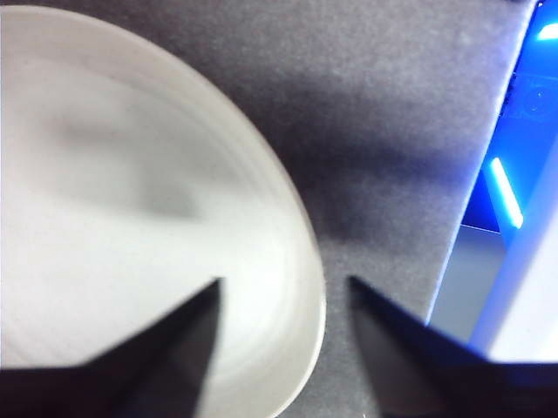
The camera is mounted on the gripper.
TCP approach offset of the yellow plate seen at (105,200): 0.06 m
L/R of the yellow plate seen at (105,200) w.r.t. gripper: left
